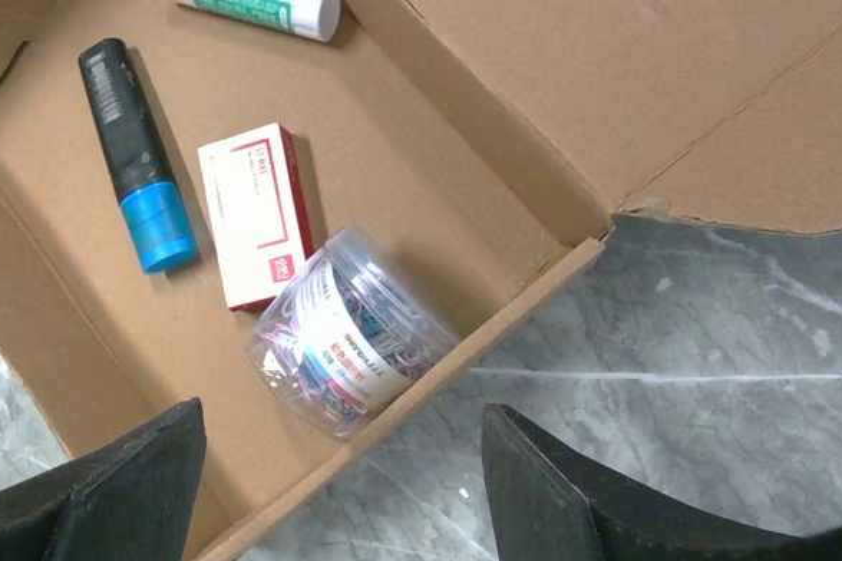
How far from the box at x=247, y=164 is the marker at x=134, y=151? No need to be exact. ~5 cm.
With the gripper opened to 1.2 cm, will the marker at x=134, y=151 fit between the fingers? Yes or no? No.
What's the overall length of the marker at x=134, y=151? No need to be exact. ~11 cm.
